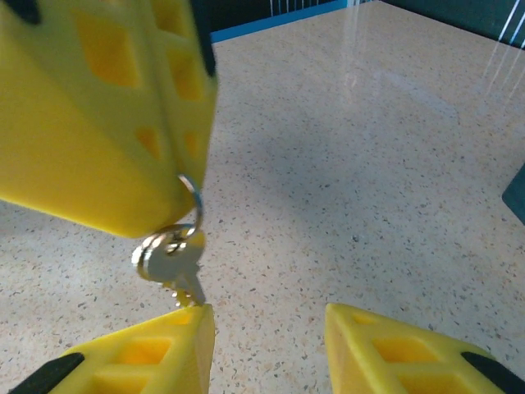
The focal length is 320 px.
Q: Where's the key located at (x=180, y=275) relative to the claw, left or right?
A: The answer is left.
